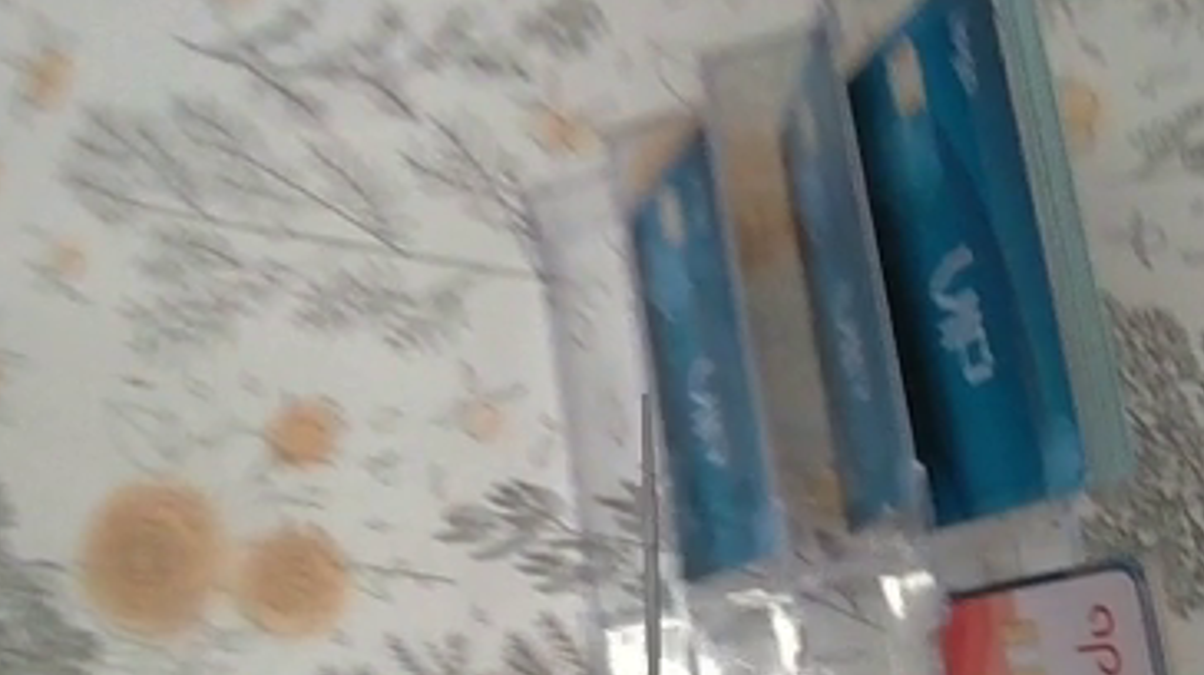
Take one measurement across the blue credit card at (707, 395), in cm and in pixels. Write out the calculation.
Real span ≈ 8.2 cm
Endpoints: (669, 167), (736, 566)
Span in pixels = √((736 - 669)² + (566 - 167)²) = 405 px
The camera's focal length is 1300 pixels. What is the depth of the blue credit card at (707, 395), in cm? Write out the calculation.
Depth = focal length × real span / span in pixels = 1300 × 8.2 / 405 = 26.3 cm
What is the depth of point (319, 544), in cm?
33.2
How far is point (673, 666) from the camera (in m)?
0.308
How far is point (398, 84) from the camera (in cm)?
34.2
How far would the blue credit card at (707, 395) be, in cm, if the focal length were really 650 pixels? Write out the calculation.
Depth = focal length × real span / span in pixels = 650 × 8.2 / 405 = 13.2 cm
